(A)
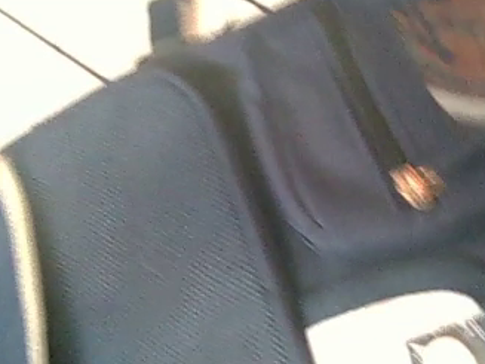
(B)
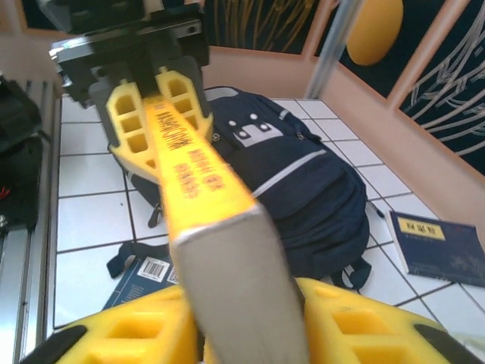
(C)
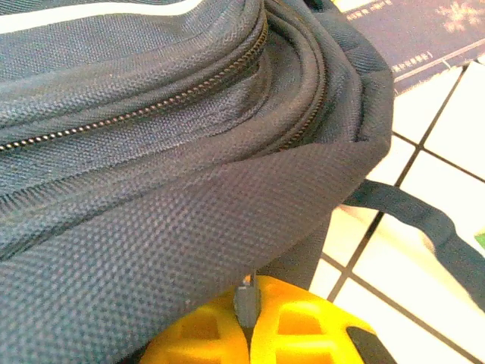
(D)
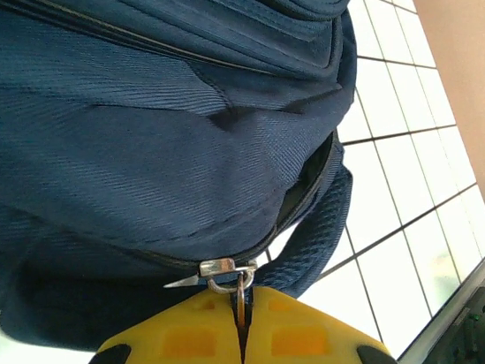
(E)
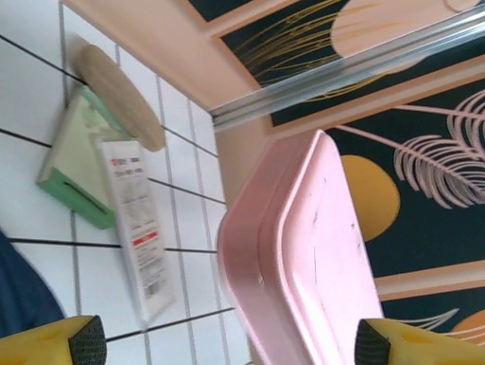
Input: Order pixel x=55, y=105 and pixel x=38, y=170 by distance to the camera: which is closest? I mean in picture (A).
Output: It's pixel x=38, y=170.
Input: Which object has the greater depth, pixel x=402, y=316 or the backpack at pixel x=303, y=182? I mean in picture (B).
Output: The backpack at pixel x=303, y=182, I'd say.
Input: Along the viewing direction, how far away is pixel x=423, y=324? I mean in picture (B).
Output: Depth: 63 millimeters.
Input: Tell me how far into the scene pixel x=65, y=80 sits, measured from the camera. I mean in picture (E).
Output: It's about 423 millimeters away.
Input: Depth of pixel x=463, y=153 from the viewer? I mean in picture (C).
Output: Depth: 193 millimeters.
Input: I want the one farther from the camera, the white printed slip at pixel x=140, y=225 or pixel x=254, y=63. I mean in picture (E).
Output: Looks like pixel x=254, y=63.
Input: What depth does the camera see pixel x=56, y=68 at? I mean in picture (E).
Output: Around 416 millimeters.
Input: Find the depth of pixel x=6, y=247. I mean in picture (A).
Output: About 272 millimeters.
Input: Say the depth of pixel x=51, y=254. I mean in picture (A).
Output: 264 millimeters or so.
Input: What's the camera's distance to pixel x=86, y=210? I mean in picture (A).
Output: 264 millimeters or so.
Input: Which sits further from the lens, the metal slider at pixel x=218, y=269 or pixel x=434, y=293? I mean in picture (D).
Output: Pixel x=434, y=293, it's more distant.
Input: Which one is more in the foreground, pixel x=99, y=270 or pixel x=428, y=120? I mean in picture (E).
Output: I'd say pixel x=99, y=270.
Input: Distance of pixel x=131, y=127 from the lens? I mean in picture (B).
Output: About 181 millimeters.
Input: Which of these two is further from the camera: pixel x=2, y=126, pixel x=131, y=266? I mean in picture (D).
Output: Pixel x=131, y=266, by depth.
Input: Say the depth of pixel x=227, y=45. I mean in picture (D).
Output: About 103 millimeters from the camera.
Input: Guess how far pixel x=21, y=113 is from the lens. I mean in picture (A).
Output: Close to 420 millimeters.
